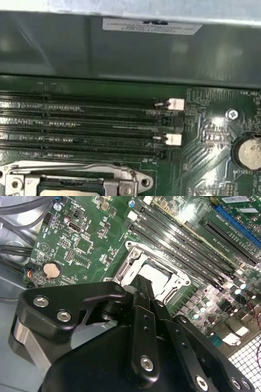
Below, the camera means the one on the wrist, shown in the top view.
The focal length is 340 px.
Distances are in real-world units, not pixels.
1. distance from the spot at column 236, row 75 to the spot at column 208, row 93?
0.041 m.
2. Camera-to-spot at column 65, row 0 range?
0.068 m.
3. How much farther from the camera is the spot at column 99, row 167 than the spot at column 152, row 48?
0.075 m.
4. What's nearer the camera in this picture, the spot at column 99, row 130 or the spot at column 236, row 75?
The spot at column 236, row 75.
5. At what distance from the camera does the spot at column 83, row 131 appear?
0.213 m.
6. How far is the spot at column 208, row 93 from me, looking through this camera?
0.225 m.
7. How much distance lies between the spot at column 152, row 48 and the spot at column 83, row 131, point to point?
0.095 m.
